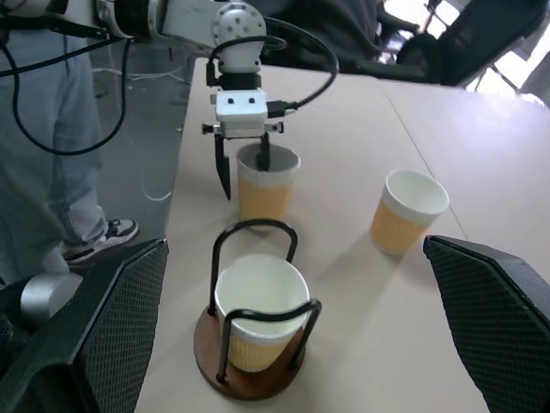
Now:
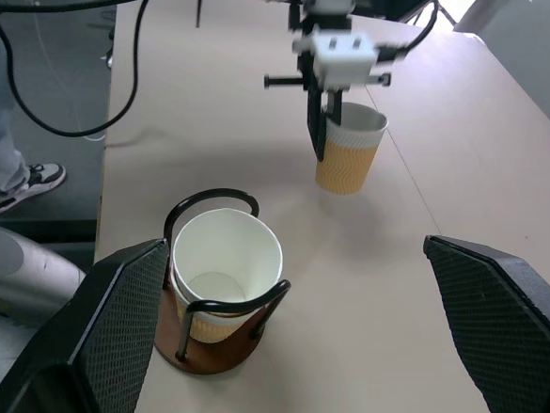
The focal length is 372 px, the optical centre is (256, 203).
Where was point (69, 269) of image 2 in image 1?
hidden
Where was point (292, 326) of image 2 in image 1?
[331, 364]
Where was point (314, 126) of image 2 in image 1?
moved
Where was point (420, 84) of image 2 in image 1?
[472, 142]
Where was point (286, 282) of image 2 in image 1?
[317, 302]
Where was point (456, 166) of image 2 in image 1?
[512, 220]
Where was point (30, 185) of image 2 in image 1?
[107, 238]
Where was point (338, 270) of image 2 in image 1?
[381, 314]
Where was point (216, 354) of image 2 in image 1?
[255, 380]
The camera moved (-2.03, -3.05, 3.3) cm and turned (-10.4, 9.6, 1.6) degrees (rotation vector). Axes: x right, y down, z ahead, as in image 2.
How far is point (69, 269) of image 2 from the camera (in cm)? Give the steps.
Match in image 1: hidden, so can't triangulate
Estimated depth ≈ 49.3 cm
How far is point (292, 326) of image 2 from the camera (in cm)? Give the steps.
Match in image 1: (331, 364)
Lens distortion: small
Without the rotation = (331, 364) rotated by (10.4, -9.6, -1.6) degrees = (268, 285)
Shift in y = 285 - 326 = -41 px
Pixels from centre = 285 - 203 = 82 px
Depth = (focal length × move down - pixels from centre × move ahead) / shift = (372 × (-3.05) - 82 × 3.3) / (-41) = (-1134.6 - 270.6) / (-41) = -1405.2 / (-41) = 34.3 cm
